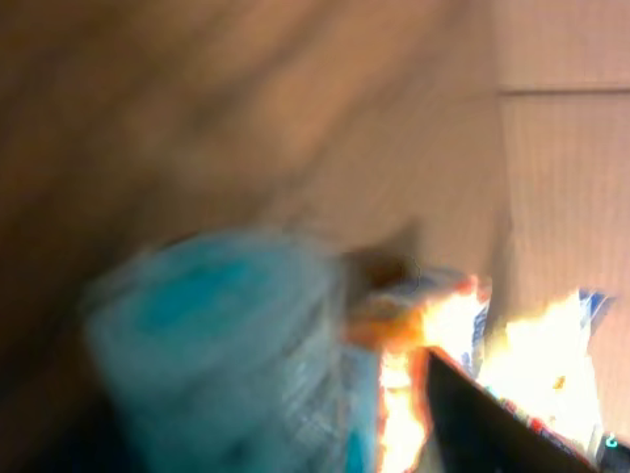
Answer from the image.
Is the camera more than 20 cm away from pixel (264, 58)? -> no
how far away is pixel (292, 229) from the camera in this shot -> ~12 cm
Guess how far pixel (313, 74) is from the lens. -> ~12 cm
How far is pixel (93, 292) to pixel (264, 58)? -> ~7 cm
